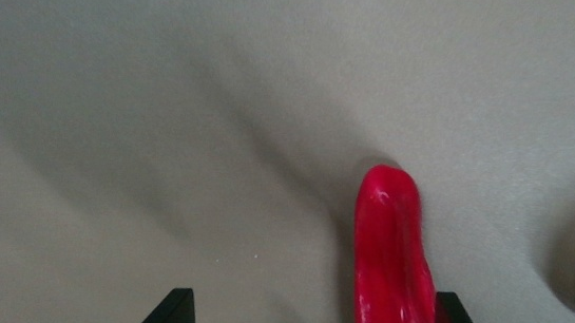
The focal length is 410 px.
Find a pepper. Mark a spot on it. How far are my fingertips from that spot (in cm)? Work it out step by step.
Where the fingertips would meet: at (315, 315), depth ≈ 16.4 cm
Pepper: at (394, 288), depth ≈ 17.8 cm
Forward = object depth - fingertip depth = 17.8 - 16.4 = 1.4 cm
Right of the fingertips ≈ 3.4 cm
Down from the fingertips ≈ -0.6 cm
Straight-line distance = sqrt(forward^2 + right^2 + down^2) = sqrt(1.4^2 + 3.4^2 + (-0.6)^2) = 3.7 cm
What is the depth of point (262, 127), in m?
0.19
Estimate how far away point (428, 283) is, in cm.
18.1
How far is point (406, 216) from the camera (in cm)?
17.9
